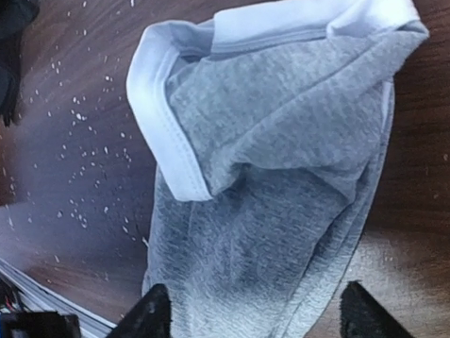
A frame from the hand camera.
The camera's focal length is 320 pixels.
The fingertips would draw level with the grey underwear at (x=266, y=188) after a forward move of 1.5 inches.
